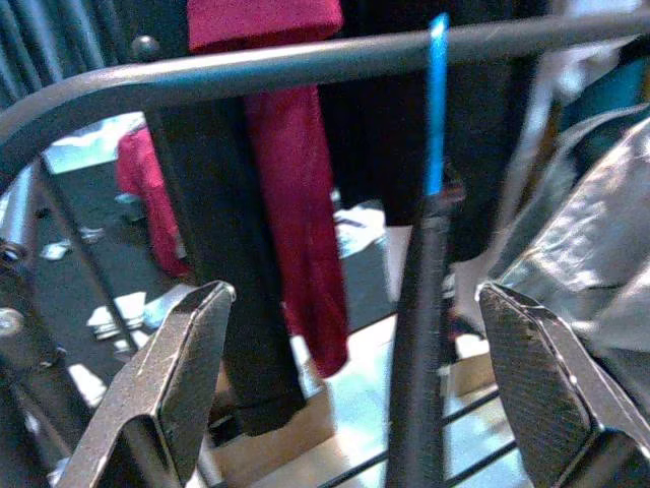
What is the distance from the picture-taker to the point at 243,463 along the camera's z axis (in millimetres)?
860

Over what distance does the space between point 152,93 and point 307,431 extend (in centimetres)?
87.7

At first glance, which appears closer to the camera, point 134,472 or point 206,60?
point 134,472

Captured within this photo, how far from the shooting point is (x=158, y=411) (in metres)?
0.07

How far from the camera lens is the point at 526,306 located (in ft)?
0.30

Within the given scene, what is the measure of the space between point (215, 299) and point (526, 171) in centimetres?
44.8

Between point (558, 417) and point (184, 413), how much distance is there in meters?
0.07

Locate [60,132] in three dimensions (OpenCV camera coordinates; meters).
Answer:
(-0.118, -0.047, 0.182)

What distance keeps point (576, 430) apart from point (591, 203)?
322 millimetres

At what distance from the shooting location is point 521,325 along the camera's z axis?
0.293 feet

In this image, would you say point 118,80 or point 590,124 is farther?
point 590,124

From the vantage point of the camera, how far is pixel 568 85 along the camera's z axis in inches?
17.31

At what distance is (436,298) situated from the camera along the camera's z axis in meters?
0.17

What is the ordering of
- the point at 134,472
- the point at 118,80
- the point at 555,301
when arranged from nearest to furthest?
the point at 134,472 → the point at 118,80 → the point at 555,301

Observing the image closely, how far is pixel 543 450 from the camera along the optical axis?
7.8cm

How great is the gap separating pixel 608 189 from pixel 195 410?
35.2cm

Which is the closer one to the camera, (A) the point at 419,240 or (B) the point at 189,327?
(B) the point at 189,327

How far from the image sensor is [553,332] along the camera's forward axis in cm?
8.2

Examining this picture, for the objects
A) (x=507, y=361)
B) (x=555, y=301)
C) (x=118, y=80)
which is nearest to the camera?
(x=507, y=361)

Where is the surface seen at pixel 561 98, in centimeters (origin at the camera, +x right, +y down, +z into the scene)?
(25.4, -15.2, 44.5)

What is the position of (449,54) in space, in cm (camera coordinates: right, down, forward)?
(7.2, -10.8, 24.1)

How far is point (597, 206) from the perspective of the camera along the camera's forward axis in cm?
32.9
